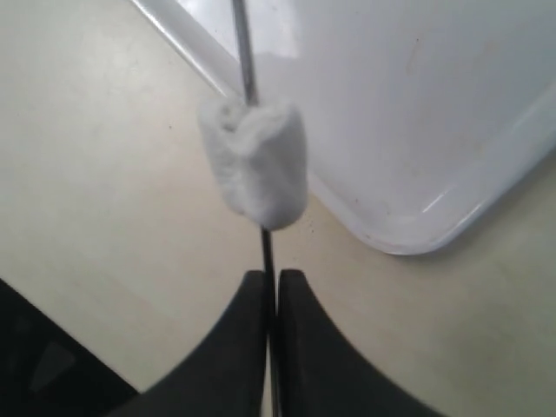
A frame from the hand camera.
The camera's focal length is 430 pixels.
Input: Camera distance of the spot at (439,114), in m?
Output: 0.192 m or so.
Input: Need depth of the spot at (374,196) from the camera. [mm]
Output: 198 mm.
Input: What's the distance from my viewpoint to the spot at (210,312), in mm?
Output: About 221 mm.
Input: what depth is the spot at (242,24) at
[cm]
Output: 22.8 cm.
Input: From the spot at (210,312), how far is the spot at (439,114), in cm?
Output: Roughly 14.6 cm.
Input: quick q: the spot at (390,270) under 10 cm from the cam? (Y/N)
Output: N
